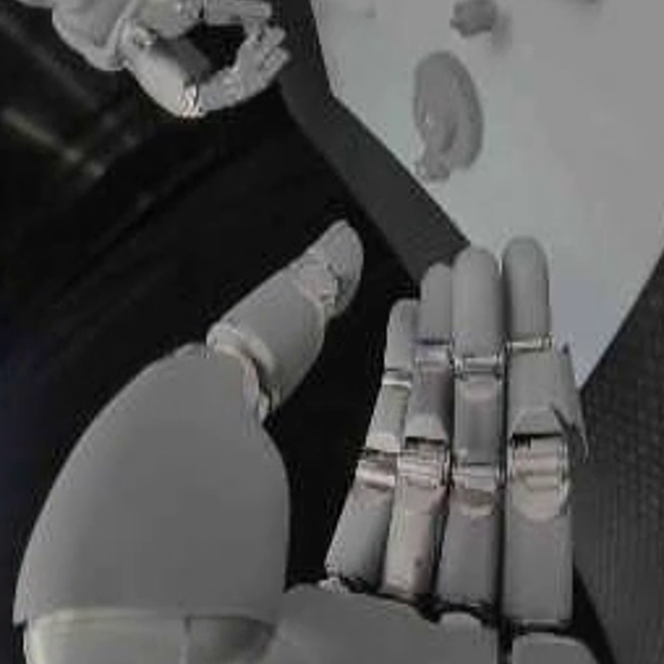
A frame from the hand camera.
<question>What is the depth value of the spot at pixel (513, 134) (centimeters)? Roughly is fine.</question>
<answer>17 centimeters</answer>
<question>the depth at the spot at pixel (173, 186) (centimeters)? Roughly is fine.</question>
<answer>142 centimeters</answer>
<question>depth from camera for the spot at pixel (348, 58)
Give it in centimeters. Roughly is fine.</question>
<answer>33 centimeters</answer>
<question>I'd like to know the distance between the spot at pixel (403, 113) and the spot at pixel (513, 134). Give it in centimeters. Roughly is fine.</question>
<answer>14 centimeters</answer>
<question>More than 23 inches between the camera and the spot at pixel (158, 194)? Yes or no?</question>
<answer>yes</answer>
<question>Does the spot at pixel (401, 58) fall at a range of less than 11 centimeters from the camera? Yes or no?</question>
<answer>no</answer>
